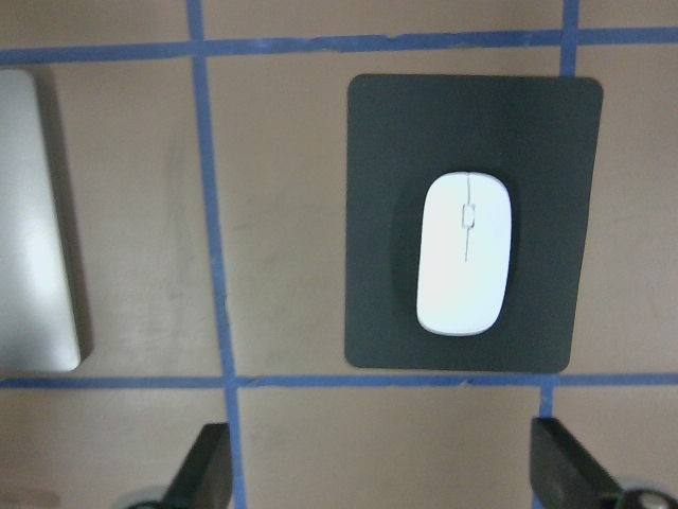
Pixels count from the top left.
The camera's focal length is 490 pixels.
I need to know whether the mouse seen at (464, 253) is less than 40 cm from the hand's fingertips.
yes
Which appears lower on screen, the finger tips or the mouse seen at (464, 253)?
the finger tips
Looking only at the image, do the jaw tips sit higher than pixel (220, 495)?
yes
